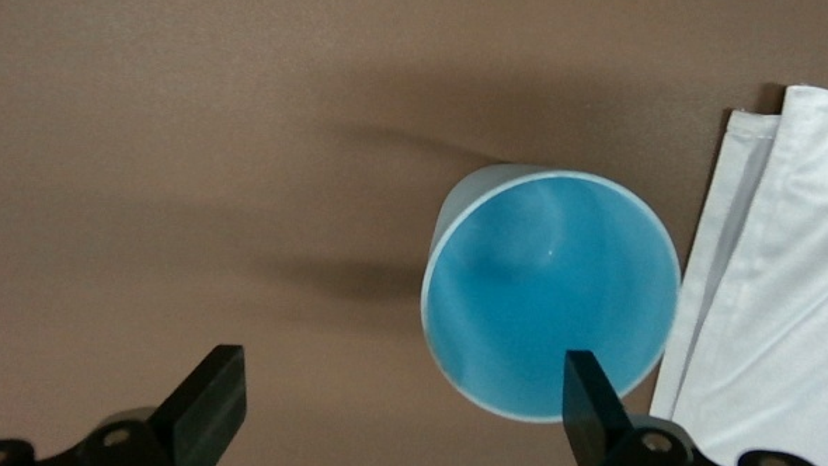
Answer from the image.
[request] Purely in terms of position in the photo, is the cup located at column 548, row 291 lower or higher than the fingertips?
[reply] The cup located at column 548, row 291 is higher in the photo.
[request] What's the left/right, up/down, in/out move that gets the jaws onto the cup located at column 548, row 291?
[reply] 5.5 centimetres right, 0.6 centimetres up and 6.1 centimetres forward to reach the cup located at column 548, row 291.
